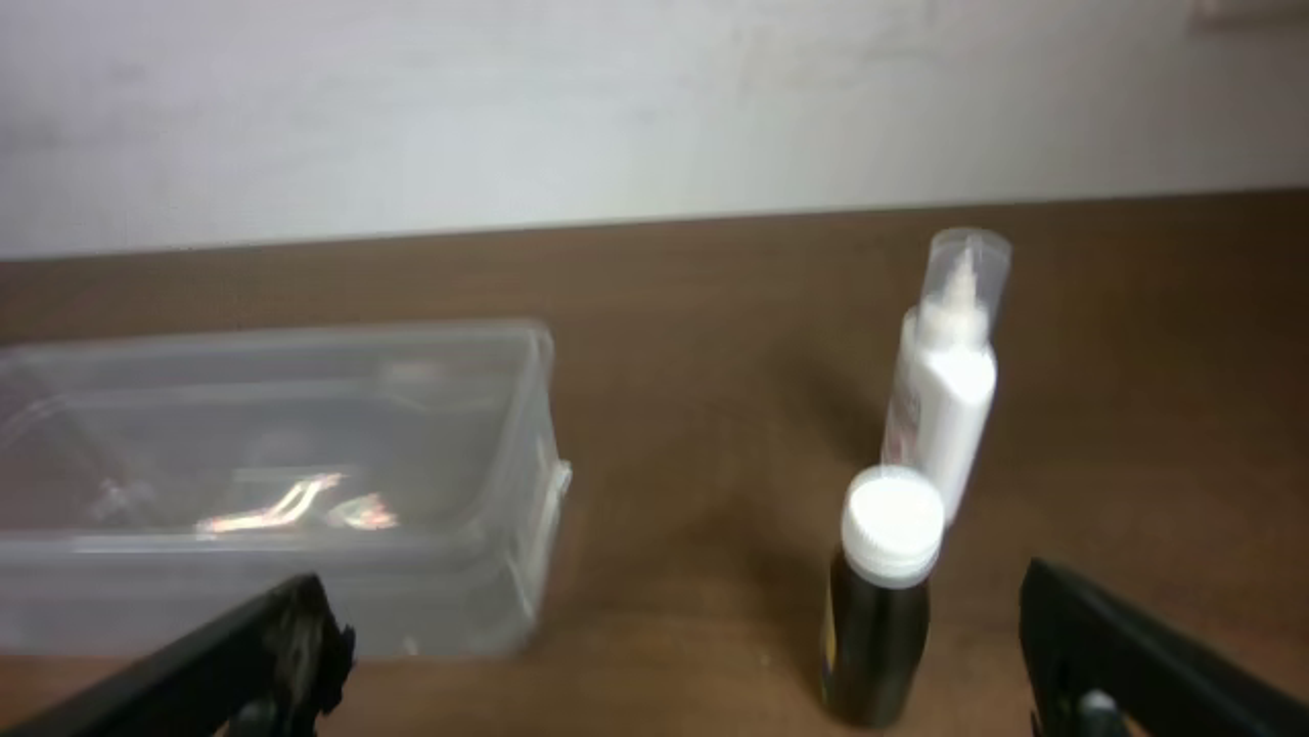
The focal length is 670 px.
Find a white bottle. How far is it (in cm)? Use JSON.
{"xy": [943, 392], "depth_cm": 27.6}
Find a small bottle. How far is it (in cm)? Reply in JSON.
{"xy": [892, 521], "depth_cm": 20.3}
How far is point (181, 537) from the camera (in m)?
0.25
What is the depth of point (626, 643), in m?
0.30
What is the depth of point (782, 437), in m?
0.39
